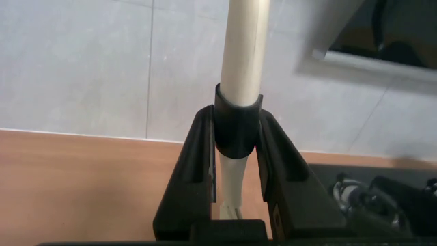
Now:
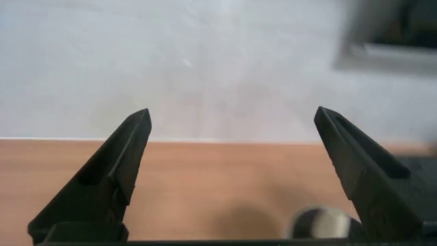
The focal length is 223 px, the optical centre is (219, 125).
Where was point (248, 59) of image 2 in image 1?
[201, 54]
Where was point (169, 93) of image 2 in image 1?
[111, 84]
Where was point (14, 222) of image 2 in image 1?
out of view
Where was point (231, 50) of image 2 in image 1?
[180, 42]
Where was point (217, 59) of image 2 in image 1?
[165, 50]
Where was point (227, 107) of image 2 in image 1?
[178, 105]
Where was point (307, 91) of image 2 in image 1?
[267, 95]
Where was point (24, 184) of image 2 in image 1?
out of view
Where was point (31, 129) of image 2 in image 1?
out of view
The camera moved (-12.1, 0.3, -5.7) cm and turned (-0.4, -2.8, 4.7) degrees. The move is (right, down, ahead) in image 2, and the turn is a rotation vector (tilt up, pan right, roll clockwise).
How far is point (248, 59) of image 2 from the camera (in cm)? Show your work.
In image 1: (201, 54)
Lens distortion: small
With the camera's turn undone = (201, 54) rotated by (0.4, 2.8, -4.7) degrees = (206, 54)
Parallax in x = 206 - 248 = -42 px
Pixels from centre = 206 - 219 = -13 px
Depth = (focal length * move right - pixels from centre * move ahead) / parallax = (223 * (-12.1) - (-13) * (-5.7)) / (-42) = (-2698.3 - 74.1) / (-42) = -2772.4 / (-42) = 66.0 cm
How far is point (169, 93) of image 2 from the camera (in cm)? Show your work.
In image 1: (111, 84)
Lens distortion: small
With the camera's turn undone = (111, 84) rotated by (0.4, 2.8, -4.7) degrees = (121, 92)
Parallax in x = 121 - 169 = -48 px
Pixels from centre = 121 - 219 = -98 px
Depth = (focal length * move right - pixels from centre * move ahead) / parallax = (223 * (-12.1) - (-98) * (-5.7)) / (-48) = (-2698.3 - 558.6) / (-48) = -3256.9 / (-48) = 67.9 cm
